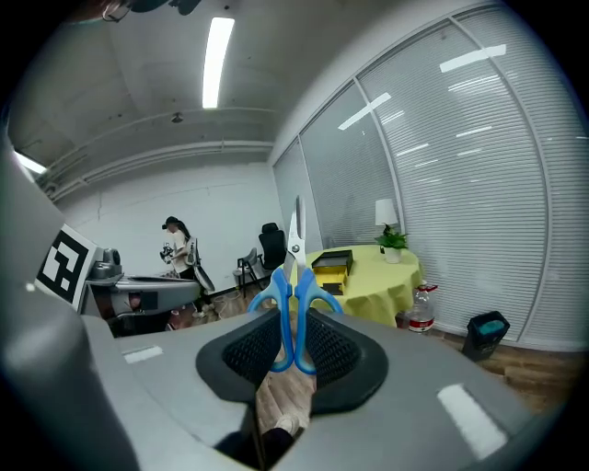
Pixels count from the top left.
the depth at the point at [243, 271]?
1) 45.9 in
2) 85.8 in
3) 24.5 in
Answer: 2)
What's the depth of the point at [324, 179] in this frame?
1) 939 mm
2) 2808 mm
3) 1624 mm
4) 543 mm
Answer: 3)
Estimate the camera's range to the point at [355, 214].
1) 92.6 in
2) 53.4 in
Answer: 2)
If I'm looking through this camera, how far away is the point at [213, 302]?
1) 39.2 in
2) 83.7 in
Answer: 2)
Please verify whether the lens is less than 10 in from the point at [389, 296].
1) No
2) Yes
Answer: 1)
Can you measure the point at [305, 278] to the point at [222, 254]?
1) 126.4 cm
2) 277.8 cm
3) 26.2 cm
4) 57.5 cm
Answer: 2)
